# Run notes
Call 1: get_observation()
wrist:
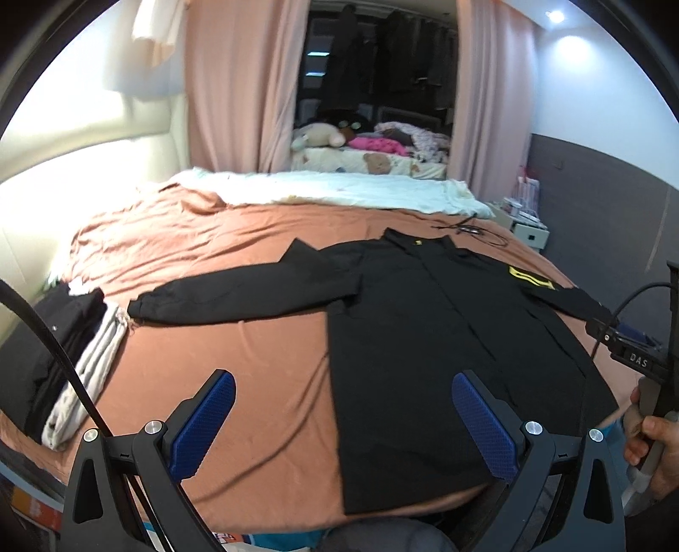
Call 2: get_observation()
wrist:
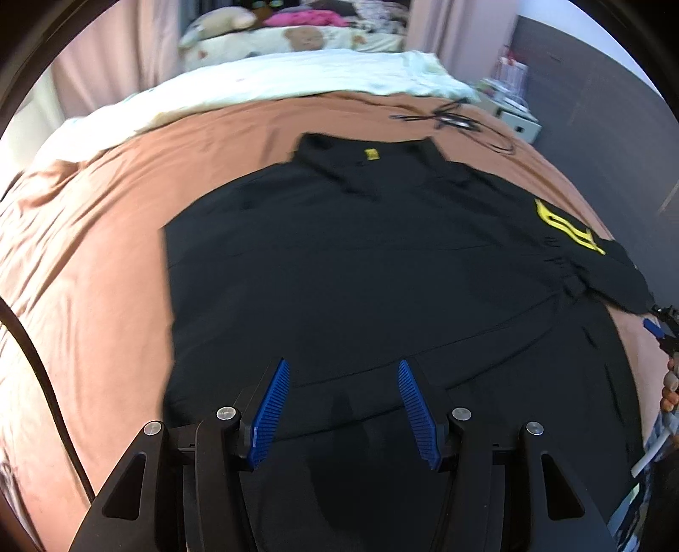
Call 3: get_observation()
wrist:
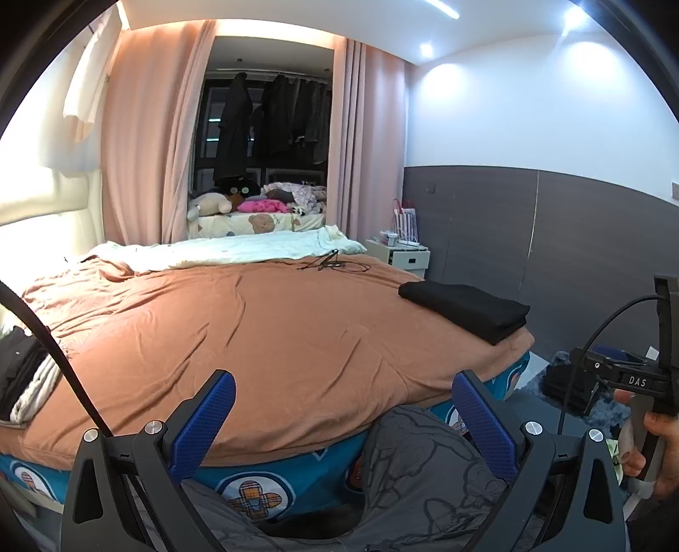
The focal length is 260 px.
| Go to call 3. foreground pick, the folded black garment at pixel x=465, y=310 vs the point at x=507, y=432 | point at x=507, y=432 |
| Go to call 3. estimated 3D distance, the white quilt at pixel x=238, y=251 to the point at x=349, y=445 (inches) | 45 |
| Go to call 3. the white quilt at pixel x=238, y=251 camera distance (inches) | 51 |
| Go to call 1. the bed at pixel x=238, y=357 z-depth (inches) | 14 |
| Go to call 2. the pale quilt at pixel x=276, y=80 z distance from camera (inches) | 20 |
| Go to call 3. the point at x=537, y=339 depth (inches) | 52 |
